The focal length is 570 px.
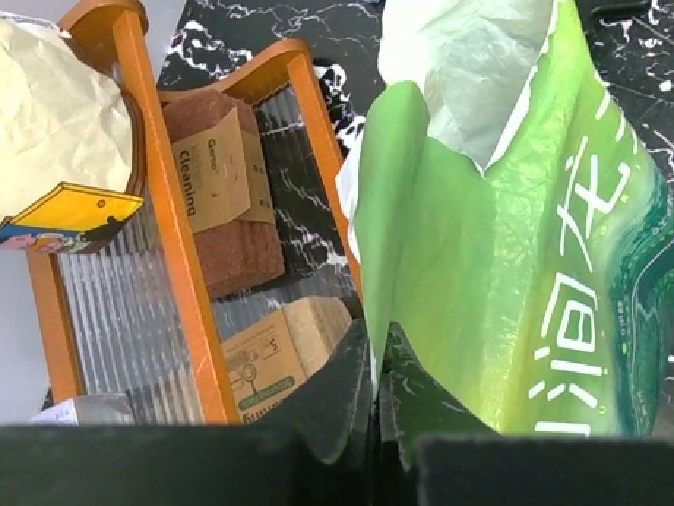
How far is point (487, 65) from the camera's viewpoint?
0.176 metres

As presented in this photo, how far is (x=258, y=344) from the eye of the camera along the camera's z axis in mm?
409

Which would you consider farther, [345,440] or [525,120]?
[525,120]

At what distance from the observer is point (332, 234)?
466mm

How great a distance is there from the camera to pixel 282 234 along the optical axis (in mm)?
492

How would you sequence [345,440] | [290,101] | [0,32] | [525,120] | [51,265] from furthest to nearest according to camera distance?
1. [290,101]
2. [51,265]
3. [0,32]
4. [525,120]
5. [345,440]

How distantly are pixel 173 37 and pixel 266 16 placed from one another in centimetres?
11.6

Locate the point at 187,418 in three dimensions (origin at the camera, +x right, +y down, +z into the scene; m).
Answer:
(-0.085, 0.096, 0.333)

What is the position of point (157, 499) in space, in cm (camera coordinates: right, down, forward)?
(-1.0, 1.4, 3.2)

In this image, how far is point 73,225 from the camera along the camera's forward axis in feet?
1.094

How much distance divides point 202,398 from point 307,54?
285 mm

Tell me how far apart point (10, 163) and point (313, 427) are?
26.5cm

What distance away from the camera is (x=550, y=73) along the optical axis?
0.569ft

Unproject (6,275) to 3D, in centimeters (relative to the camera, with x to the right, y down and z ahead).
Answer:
(-28.4, 2.0, 51.2)

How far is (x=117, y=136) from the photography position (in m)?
0.333

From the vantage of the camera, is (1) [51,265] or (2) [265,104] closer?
(1) [51,265]

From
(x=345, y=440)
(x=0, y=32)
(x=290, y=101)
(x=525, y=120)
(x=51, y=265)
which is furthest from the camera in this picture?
(x=290, y=101)

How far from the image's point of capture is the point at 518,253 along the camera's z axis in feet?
0.538

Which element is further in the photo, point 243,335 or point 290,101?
point 290,101

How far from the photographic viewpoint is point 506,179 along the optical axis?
16.6 cm

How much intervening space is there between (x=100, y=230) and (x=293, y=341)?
0.140 m

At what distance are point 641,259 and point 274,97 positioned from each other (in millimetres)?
358

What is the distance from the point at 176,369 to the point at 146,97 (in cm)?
16.5
